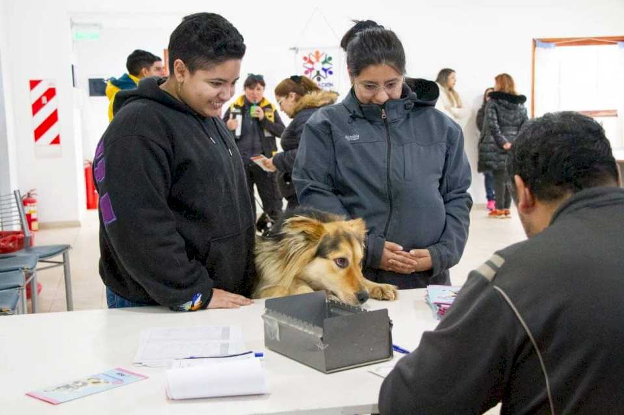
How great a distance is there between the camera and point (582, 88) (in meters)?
10.0

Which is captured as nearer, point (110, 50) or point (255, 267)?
point (255, 267)

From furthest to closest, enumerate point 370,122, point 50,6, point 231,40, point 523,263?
point 50,6 > point 370,122 > point 231,40 > point 523,263

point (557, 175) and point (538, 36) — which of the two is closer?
point (557, 175)

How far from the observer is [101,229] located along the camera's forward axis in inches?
84.6

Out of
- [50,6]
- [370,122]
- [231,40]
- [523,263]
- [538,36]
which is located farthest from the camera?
[538,36]

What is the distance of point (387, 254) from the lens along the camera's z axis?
7.88 ft

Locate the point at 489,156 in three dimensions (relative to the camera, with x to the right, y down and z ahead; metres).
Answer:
(2.41, -0.70, 9.00)

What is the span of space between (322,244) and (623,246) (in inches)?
54.3

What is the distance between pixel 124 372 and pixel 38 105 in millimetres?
7265

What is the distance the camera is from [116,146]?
77.5 inches

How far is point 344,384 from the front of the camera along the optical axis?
5.22 feet

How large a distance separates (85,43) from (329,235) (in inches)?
396

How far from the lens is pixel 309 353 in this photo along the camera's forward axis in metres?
1.69

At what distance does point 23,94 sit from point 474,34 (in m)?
6.04

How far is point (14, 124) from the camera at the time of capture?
315 inches

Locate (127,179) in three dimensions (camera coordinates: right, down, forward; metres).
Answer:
(-0.54, -0.08, 1.96)

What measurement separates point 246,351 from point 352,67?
1.12 m

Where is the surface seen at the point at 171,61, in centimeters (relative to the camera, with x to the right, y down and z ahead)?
(-44, -46, 209)

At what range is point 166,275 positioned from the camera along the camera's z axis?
2.04 metres

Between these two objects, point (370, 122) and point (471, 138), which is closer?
point (370, 122)

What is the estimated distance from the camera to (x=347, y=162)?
2422mm

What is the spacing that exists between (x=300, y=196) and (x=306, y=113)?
214 centimetres
